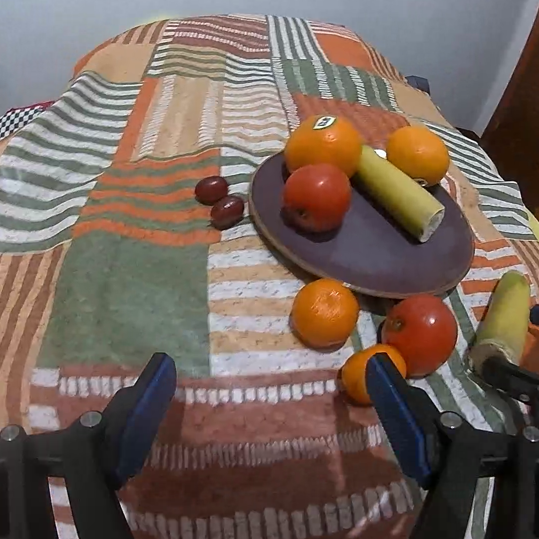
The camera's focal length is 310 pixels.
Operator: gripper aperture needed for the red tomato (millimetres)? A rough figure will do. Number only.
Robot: 49
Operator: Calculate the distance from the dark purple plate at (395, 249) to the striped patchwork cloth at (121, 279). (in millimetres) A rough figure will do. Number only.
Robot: 199
